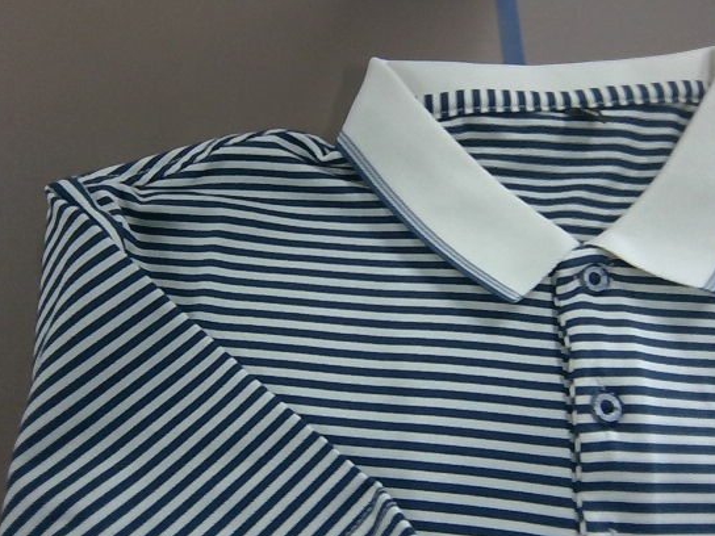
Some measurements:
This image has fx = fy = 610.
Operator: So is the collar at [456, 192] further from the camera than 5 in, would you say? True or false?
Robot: True.
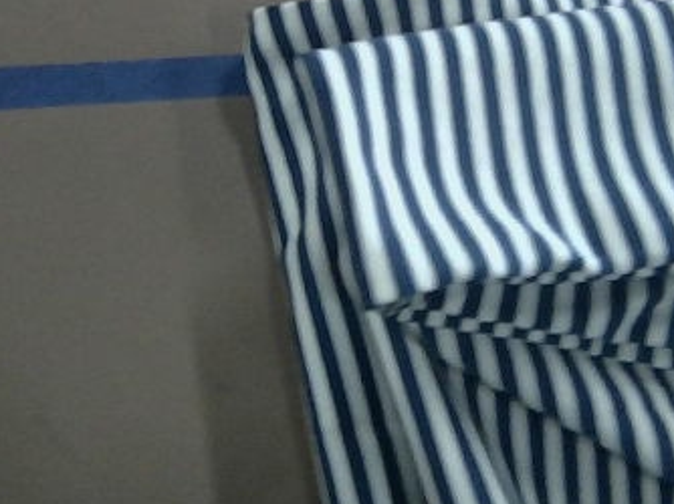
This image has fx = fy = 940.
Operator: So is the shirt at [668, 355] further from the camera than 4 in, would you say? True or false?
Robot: True.
